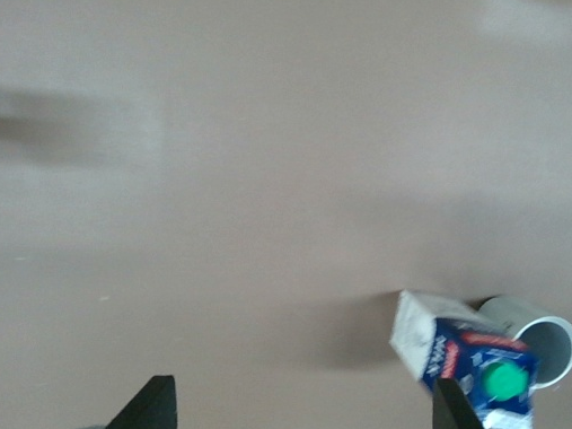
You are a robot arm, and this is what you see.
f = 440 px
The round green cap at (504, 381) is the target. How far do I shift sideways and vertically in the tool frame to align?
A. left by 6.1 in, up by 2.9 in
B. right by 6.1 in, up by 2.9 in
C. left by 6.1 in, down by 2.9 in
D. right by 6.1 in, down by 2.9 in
D.
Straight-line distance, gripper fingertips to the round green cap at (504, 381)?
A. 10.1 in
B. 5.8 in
A.
